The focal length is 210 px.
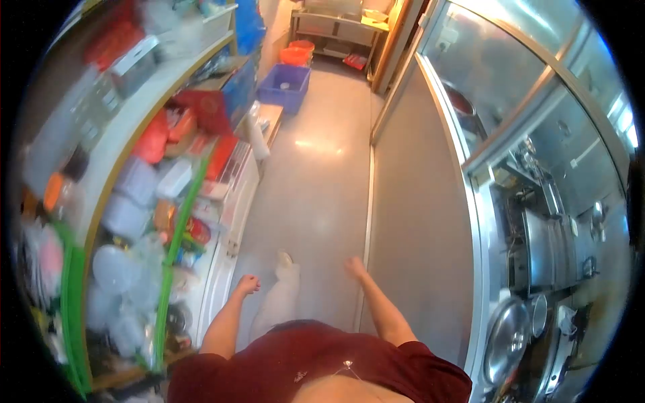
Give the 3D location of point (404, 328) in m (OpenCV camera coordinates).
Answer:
(0.171, 0.286, 0.373)

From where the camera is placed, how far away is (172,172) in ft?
1.748

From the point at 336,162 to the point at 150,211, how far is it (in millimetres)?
1438

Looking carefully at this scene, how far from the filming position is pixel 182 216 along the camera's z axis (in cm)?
50.0

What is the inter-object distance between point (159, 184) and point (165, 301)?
0.364 m

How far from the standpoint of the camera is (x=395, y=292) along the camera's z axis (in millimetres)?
1323

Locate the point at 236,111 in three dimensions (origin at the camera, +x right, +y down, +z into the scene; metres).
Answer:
(-0.340, -0.330, 0.664)

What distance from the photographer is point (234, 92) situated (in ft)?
1.892

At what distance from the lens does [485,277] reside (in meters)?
0.399

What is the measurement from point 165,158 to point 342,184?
1.275 metres

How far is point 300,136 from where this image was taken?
1.831 meters

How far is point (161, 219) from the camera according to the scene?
49.5 cm

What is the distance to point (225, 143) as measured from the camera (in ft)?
2.998

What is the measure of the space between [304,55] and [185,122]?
209.0 cm

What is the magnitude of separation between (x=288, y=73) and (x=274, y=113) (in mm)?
806

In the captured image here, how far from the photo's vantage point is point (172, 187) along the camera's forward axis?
516 mm

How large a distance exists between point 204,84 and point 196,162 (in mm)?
271

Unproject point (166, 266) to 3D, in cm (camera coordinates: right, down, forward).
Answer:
(-44.3, 18.3, 41.7)
